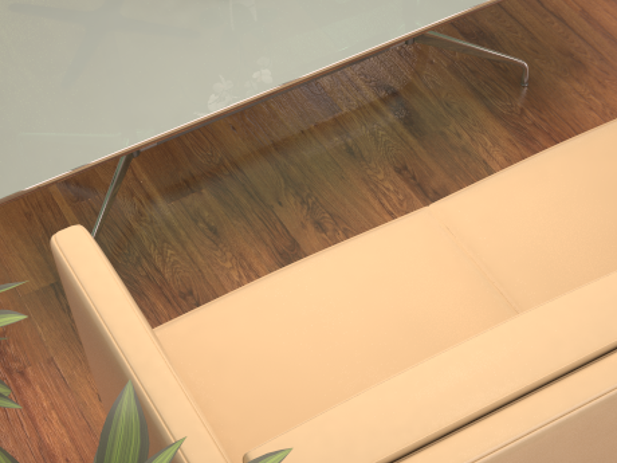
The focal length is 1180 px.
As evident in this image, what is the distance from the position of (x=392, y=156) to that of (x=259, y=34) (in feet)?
2.21

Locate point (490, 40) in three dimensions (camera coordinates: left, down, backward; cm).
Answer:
(-58, -59, -391)

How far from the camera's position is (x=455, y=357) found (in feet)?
6.67

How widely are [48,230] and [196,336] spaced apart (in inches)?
38.6

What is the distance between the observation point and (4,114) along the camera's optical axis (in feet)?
9.58

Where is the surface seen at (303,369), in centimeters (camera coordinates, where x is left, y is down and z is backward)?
(1, 30, -254)

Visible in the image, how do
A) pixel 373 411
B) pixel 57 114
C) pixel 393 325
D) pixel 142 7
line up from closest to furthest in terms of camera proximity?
pixel 373 411 < pixel 393 325 < pixel 57 114 < pixel 142 7

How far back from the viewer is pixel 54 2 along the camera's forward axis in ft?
10.5

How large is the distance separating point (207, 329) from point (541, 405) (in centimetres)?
89

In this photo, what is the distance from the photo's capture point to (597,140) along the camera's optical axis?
2.97 metres

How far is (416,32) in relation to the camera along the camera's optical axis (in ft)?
10.1

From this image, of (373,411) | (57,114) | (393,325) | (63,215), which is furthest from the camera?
(63,215)

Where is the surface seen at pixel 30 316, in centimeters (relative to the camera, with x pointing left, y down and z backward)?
(75, 23, -322)

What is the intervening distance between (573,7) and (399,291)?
1.71m

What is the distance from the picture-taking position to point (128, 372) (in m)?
2.10

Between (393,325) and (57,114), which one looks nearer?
(393,325)

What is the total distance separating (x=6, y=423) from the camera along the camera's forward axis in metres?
2.99

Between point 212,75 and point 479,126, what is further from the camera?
point 479,126

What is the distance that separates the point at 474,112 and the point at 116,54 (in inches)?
46.1

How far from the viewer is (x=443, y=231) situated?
111 inches

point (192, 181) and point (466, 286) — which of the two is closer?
point (466, 286)

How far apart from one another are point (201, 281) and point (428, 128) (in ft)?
2.86

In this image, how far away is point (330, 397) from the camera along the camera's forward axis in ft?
8.18
